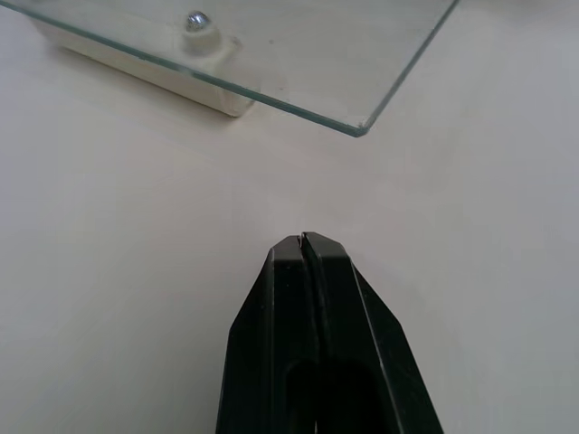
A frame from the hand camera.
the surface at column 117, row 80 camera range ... 15.9 centimetres
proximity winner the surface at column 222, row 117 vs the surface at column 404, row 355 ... The surface at column 404, row 355
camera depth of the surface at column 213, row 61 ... 13.9 centimetres
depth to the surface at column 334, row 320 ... 6.1 centimetres
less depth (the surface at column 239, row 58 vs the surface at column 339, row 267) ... The surface at column 339, row 267
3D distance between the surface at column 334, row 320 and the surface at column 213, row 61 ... 11.6 centimetres
